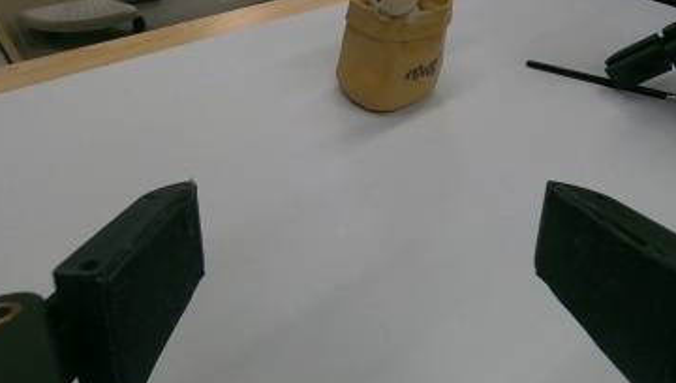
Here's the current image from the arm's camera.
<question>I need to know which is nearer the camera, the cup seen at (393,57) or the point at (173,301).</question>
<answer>point at (173,301)</answer>
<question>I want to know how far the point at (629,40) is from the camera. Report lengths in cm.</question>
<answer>42.4</answer>
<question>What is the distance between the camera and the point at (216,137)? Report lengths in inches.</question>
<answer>11.6</answer>
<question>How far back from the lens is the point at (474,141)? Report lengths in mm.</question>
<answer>301</answer>
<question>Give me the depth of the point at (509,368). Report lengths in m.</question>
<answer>0.188</answer>
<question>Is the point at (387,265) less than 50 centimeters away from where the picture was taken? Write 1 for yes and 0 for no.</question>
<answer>1</answer>
